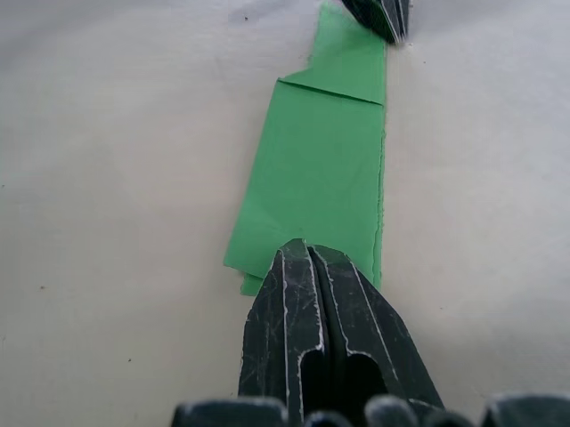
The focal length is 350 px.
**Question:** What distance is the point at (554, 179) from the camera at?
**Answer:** 111mm

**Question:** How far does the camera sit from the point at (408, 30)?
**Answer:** 147mm

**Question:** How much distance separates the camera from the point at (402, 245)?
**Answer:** 105mm

